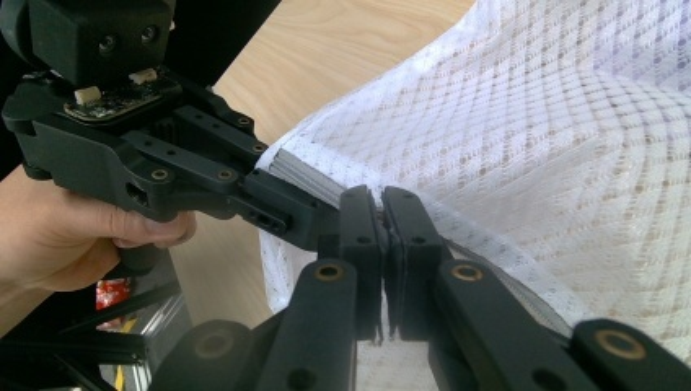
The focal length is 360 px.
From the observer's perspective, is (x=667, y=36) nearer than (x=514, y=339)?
No

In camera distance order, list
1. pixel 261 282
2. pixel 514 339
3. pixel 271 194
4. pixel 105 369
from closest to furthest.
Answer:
pixel 514 339, pixel 271 194, pixel 261 282, pixel 105 369

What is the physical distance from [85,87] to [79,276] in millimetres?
99

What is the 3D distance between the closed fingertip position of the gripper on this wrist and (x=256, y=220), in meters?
0.04

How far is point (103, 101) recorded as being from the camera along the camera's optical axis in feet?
0.38

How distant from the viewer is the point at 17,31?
3.99 inches

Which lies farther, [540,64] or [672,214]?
[540,64]

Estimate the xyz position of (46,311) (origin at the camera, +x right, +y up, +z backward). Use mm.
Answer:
(-1020, -400, -1203)

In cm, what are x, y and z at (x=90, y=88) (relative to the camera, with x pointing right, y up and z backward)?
(-8.2, 3.4, -11.3)

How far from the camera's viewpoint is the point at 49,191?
0.13 m

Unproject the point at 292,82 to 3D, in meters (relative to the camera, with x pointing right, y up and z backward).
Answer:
(-0.046, 0.100, -0.313)

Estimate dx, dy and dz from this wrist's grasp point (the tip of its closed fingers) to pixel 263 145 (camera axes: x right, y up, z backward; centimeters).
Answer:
(-3.9, 2.5, -1.7)

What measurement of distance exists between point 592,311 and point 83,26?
0.18 meters

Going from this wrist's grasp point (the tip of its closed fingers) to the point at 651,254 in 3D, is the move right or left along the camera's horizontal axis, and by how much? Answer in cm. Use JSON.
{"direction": "right", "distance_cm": 9.3}

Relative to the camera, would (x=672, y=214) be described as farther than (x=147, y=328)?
No

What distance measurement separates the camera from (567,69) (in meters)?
0.16

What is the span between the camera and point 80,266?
162mm

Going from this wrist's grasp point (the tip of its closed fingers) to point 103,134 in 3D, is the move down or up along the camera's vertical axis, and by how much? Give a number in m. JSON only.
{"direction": "up", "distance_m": 0.025}

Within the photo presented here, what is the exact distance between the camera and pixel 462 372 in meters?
0.07

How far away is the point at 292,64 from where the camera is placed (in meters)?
0.33

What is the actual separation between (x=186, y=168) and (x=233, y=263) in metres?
0.16

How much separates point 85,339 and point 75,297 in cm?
19.8

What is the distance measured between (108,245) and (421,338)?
0.518 feet

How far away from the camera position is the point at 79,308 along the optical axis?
4.265ft

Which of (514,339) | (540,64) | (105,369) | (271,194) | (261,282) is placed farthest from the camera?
(105,369)

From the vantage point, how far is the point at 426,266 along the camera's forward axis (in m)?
0.07

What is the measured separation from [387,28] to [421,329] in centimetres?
24.3
